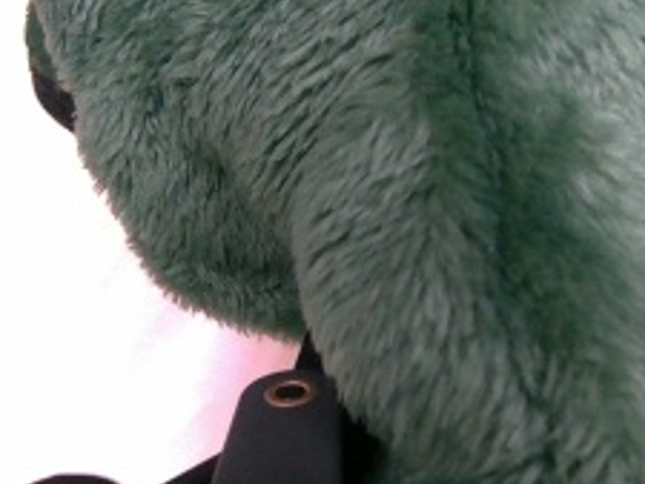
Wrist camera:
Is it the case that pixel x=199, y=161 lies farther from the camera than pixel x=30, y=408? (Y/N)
N
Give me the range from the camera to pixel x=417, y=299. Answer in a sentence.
Its depth is about 68 mm.
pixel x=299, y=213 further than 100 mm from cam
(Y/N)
N
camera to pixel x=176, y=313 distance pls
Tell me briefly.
Maybe 223 mm.
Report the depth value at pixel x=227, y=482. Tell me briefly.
Looks like 64 mm.
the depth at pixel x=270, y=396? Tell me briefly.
Maybe 80 mm.
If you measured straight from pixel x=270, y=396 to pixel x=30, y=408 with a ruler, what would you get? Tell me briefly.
~168 mm
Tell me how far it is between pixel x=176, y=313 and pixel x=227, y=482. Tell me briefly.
Around 163 mm.
